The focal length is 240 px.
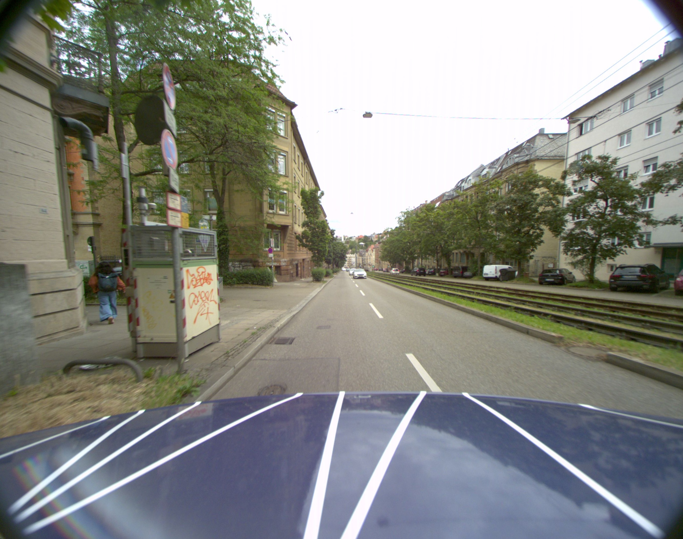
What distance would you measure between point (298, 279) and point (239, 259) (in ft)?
25.8

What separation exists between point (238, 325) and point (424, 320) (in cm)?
565

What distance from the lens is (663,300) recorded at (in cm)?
1223

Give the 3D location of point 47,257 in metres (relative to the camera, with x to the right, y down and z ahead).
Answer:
(-5.50, -0.28, 4.47)

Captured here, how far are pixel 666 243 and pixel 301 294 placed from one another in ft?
85.6

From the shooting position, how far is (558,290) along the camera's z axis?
696 inches

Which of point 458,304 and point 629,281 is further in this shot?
point 629,281

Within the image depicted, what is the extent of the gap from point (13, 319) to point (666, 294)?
25.0 m

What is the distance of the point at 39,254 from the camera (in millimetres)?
4332

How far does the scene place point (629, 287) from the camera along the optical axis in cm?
1412

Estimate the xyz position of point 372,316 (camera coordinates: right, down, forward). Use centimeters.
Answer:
(107, 160, 871)

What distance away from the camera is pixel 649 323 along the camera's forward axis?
21.9 feet

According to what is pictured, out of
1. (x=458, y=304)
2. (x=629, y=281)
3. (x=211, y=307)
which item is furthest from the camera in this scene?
(x=629, y=281)

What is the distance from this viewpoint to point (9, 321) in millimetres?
2321

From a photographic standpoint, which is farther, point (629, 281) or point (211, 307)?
point (629, 281)

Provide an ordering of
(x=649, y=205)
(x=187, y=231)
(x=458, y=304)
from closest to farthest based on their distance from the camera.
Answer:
(x=187, y=231) < (x=458, y=304) < (x=649, y=205)

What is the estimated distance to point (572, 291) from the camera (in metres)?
16.6

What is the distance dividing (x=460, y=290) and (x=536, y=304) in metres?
6.42

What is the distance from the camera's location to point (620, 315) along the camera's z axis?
7.35 metres

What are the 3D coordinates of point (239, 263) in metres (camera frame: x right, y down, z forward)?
(-9.01, -0.76, 20.90)

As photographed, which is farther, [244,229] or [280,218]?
[280,218]

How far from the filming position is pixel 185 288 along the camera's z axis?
11.5 feet

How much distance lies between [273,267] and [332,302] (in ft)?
39.3
